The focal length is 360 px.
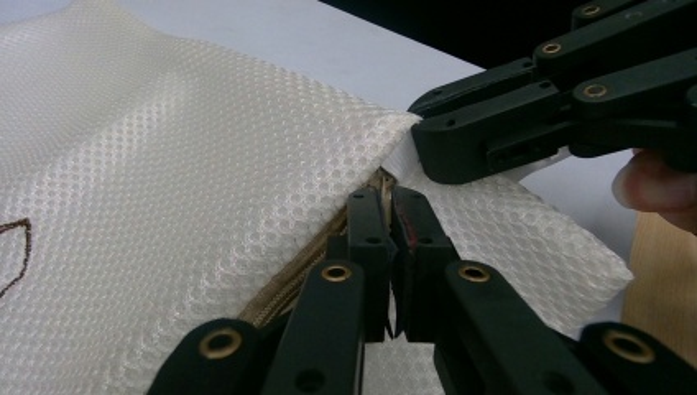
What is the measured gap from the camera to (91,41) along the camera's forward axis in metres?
0.259

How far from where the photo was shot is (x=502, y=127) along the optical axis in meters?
0.108

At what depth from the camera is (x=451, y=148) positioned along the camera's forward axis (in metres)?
0.114

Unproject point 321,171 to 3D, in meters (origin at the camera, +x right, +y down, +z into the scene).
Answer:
(-0.008, -0.007, 0.104)

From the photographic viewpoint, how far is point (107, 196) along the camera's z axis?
175 millimetres

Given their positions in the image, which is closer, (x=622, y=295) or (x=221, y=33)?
(x=622, y=295)

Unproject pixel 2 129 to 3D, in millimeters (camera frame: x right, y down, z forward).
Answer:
(-190, -38, 195)

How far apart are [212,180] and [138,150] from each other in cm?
6.0

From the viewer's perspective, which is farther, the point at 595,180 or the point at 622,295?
the point at 595,180

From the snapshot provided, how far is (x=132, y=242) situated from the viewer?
6.35 inches

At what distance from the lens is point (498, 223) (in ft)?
0.417

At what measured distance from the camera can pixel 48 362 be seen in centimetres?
13.4

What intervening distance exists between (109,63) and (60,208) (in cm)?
12.8

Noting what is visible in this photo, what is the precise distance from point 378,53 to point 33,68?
0.817 feet

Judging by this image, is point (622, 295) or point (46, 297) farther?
point (622, 295)

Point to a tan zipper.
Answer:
[308, 267]

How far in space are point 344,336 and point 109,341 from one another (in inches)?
4.81

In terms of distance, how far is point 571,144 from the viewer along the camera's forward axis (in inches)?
4.07
